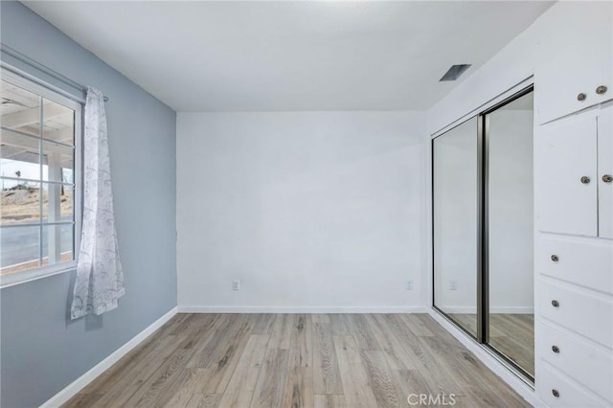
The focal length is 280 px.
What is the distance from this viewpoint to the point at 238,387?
2082 mm

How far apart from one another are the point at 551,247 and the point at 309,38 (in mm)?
2104

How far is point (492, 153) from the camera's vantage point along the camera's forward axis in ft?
10.4

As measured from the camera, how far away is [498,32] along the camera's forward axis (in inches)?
76.7

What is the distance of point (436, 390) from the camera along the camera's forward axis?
2.04 metres

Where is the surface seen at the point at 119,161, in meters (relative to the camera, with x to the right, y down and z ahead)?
(-1.70, -0.39, 2.52)

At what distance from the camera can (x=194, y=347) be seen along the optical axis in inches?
106

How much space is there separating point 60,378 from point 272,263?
2.15 metres

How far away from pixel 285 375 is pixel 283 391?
0.60 feet

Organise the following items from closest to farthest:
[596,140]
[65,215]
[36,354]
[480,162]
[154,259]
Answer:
[596,140] < [36,354] < [65,215] < [480,162] < [154,259]

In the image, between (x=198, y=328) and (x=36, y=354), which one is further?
(x=198, y=328)

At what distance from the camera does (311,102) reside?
10.7 feet

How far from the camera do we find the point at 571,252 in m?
1.59

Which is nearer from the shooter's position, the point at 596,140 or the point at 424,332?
the point at 596,140

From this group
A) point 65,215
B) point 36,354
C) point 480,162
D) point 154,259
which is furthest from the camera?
point 154,259

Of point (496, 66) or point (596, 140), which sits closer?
point (596, 140)

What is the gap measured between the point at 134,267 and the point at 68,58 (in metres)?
1.83

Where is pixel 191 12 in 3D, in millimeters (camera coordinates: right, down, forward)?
(-719, -1191, 1733)

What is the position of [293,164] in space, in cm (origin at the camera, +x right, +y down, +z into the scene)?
(-17, -52, 361)

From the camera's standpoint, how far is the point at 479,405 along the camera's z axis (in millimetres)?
1894

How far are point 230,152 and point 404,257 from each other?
8.63 ft

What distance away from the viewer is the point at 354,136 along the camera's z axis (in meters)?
3.61

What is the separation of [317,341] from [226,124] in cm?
280
